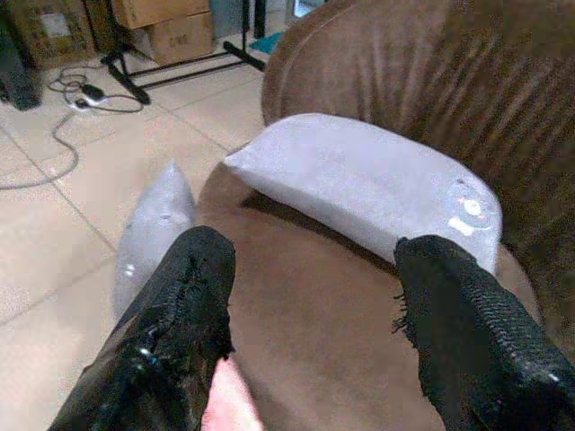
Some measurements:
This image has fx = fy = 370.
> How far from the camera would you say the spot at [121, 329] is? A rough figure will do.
approx. 6 cm
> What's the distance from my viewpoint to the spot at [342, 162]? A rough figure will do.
approx. 54 cm
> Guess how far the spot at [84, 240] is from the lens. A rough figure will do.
approx. 107 cm
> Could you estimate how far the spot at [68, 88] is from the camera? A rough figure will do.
approx. 163 cm
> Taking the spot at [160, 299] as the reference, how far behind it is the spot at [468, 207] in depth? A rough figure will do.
approx. 42 cm
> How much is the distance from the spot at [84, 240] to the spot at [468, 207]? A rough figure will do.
approx. 103 cm
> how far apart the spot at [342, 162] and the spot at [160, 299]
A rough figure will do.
approx. 49 cm
